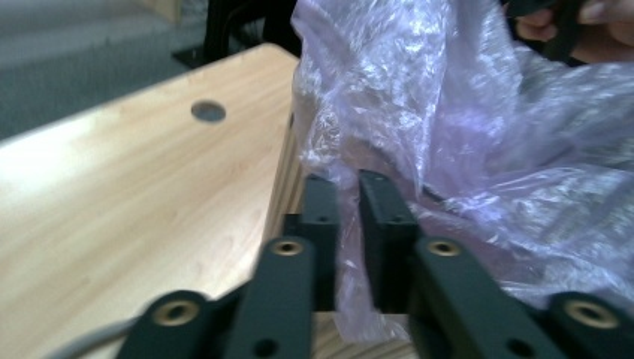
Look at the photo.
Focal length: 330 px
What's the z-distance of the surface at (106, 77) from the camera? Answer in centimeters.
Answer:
140cm.
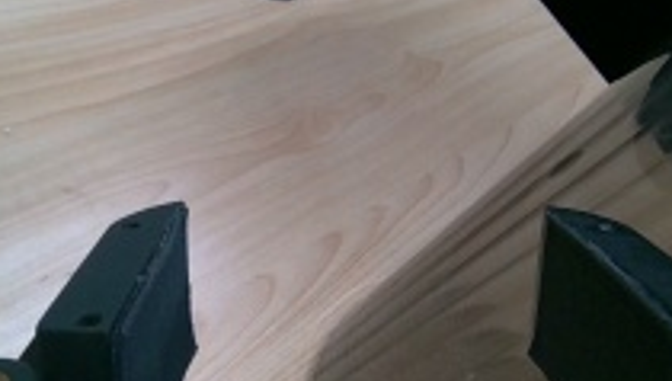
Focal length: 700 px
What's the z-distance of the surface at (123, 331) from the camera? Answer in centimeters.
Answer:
7cm.
